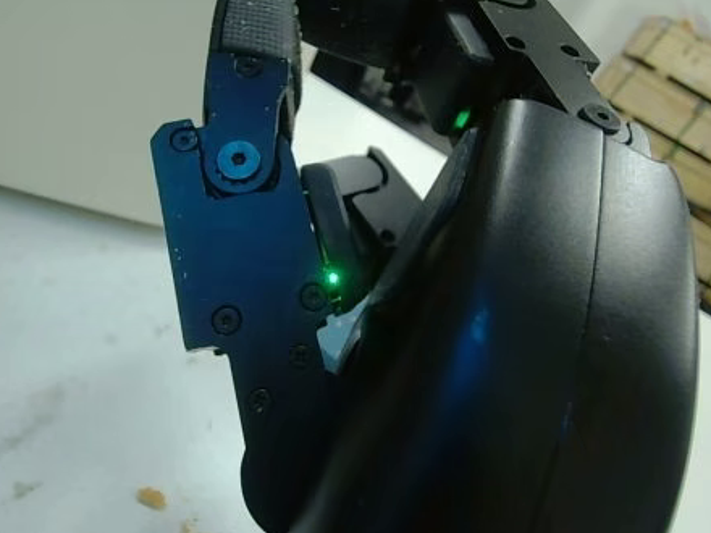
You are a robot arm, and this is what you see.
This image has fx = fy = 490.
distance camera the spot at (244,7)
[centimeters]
The spot at (244,7) sits about 7.8cm away.
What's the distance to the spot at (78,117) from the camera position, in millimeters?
188mm or so.
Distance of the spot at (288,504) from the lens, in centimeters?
Roughly 7.1cm.
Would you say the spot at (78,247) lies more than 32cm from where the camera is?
No.
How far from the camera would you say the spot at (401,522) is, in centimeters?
Approximately 5.1cm.
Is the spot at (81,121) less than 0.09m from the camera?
No.
